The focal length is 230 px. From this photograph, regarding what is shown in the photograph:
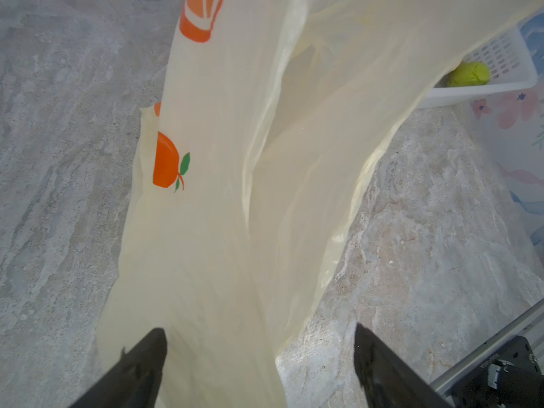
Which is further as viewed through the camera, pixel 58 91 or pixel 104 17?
pixel 104 17

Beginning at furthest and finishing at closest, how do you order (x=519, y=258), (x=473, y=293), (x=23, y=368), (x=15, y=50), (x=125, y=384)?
(x=519, y=258) > (x=473, y=293) > (x=15, y=50) > (x=23, y=368) > (x=125, y=384)

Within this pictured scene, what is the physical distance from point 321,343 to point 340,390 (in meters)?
0.062

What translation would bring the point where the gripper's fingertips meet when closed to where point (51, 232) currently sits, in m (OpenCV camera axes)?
(-0.252, -0.021, 0.159)

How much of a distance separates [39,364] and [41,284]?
77mm

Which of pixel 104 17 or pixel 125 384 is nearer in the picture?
pixel 125 384

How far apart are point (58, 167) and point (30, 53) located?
153 millimetres

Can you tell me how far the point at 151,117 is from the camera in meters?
0.305

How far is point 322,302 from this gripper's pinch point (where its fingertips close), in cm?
27.1

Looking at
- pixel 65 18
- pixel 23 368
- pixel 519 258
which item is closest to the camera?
pixel 23 368

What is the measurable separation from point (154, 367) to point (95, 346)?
0.245 meters

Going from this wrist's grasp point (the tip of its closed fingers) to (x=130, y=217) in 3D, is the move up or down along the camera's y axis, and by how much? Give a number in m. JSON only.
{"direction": "up", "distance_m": 0.038}

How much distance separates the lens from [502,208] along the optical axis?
0.513 m

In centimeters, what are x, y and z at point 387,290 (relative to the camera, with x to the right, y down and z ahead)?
(18.8, 13.2, 37.9)

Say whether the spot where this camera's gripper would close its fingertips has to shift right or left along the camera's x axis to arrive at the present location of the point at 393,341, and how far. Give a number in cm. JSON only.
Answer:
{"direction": "right", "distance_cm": 19.4}

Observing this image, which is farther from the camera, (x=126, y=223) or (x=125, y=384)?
(x=126, y=223)

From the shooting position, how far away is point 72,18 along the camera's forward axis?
0.314 m

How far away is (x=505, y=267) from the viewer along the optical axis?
47.7cm

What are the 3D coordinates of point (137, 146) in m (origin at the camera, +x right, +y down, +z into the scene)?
(-0.180, -0.072, 0.298)

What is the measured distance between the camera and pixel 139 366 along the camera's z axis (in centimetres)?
7.1

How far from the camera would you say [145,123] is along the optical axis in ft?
0.987

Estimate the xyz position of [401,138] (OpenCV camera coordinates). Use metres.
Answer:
(0.256, -0.122, 0.466)

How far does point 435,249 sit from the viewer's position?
0.429m

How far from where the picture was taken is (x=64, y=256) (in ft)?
0.829

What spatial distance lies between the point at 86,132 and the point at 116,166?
5.6 cm

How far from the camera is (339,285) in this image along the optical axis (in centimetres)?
35.5

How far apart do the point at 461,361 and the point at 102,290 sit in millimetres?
556
